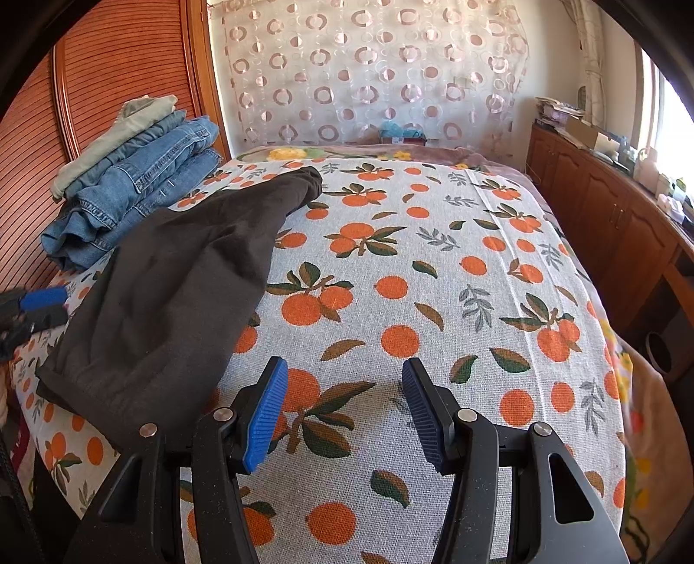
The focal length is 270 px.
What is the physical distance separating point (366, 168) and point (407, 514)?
34.5cm

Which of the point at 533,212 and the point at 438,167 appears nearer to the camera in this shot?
the point at 533,212

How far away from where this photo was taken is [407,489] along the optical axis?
9.1 centimetres

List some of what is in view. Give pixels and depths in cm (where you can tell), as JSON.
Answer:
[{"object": "circle-print curtain", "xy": [369, 78], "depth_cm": 142.9}, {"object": "wooden cabinet", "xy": [607, 217]}, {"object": "slatted wooden panel", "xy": [109, 65]}]

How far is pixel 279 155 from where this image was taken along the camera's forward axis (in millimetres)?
1113

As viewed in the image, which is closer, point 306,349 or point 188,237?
point 306,349

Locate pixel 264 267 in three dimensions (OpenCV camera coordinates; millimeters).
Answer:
(-56, -19, 177)

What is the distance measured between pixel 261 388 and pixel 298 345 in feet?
0.180

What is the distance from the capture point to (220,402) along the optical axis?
121 mm

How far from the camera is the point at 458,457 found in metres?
0.061

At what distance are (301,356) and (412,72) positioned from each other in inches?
80.11

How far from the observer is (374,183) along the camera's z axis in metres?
0.285

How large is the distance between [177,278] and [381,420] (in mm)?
164

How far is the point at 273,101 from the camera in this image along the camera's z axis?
1.628 m

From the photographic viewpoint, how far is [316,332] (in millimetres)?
152

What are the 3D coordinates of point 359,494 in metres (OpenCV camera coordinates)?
(0.006, 0.085, 0.091)

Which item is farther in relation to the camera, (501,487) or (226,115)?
(226,115)

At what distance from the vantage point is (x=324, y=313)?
0.161 m
